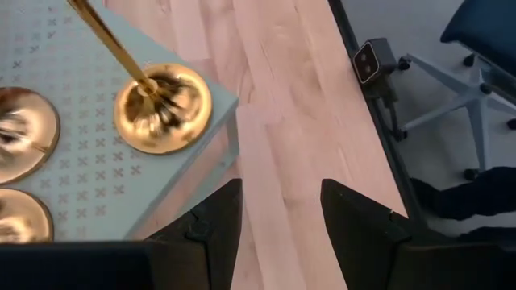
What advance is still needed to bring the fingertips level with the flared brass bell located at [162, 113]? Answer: 7 cm
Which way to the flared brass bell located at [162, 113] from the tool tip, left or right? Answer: left
